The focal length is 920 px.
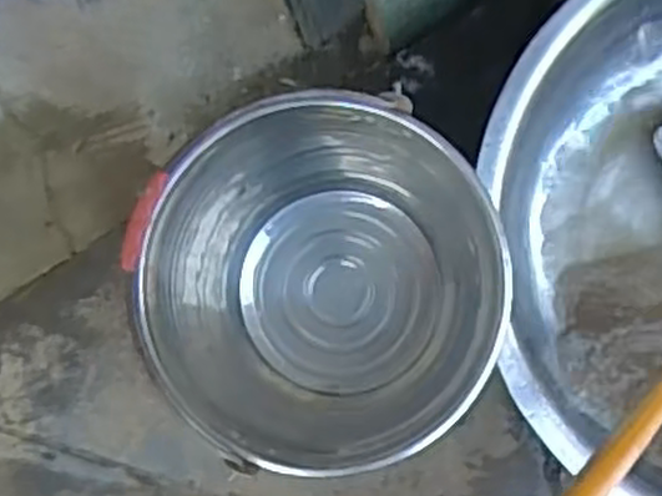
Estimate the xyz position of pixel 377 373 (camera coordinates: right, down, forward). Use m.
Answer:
(0.054, 0.148, 1.084)

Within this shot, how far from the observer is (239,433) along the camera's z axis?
0.802m

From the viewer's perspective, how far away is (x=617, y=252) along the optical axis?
107.4cm

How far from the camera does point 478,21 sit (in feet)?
3.436

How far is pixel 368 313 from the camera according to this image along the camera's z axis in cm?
105.8

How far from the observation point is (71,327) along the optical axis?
1.075 meters

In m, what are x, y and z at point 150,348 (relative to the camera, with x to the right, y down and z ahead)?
(-0.159, 0.089, 0.807)

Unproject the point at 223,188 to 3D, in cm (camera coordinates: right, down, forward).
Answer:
(-10.5, -5.7, 90.3)

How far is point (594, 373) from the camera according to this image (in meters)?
1.048

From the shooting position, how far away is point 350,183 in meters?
1.000

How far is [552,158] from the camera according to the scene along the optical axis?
107.4 cm

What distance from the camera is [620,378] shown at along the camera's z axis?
3.461ft
